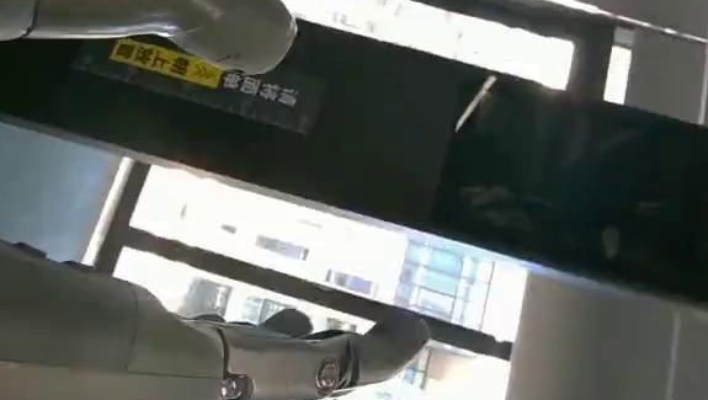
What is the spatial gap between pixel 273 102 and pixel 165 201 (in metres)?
2.373

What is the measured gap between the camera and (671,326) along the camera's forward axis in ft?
7.633

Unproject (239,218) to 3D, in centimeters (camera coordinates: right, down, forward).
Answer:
(-57.8, 9.1, 263.7)

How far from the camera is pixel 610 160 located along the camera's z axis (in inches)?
17.02

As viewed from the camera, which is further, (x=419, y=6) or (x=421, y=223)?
(x=419, y=6)

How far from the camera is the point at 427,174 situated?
41.9 cm

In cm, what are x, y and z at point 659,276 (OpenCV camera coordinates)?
(22.5, 5.6, 42.2)

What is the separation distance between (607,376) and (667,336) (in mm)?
305

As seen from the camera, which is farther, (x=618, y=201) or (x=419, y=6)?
(x=419, y=6)

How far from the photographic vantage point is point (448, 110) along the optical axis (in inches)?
16.80

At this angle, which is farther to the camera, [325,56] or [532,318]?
[532,318]

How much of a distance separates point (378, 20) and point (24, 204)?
2.646 meters

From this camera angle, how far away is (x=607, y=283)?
0.420 meters

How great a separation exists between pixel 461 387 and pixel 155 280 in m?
1.522

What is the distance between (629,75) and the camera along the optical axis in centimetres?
279.9

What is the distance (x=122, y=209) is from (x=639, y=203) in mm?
2483

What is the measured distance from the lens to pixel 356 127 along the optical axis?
418 millimetres

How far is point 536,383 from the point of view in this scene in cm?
223.7

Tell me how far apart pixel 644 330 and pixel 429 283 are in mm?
896

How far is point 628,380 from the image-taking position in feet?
7.425

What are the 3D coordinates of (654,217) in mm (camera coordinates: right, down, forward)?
(226, 12, 428)
